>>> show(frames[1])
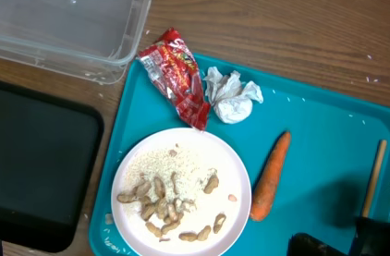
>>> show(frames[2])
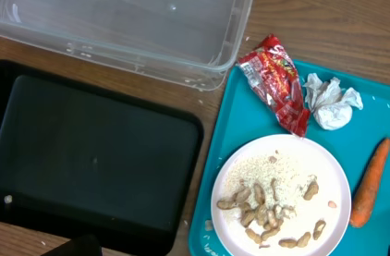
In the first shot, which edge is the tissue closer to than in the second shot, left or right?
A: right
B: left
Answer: B
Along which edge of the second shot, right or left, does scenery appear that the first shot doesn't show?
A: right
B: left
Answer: B
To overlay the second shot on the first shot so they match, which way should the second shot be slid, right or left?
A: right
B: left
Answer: B
